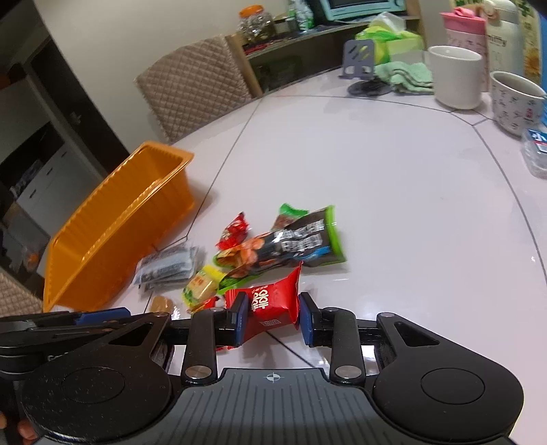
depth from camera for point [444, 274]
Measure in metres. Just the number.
0.160
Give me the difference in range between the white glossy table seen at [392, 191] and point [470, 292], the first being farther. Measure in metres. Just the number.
0.084
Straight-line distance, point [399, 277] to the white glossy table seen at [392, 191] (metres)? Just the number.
0.092
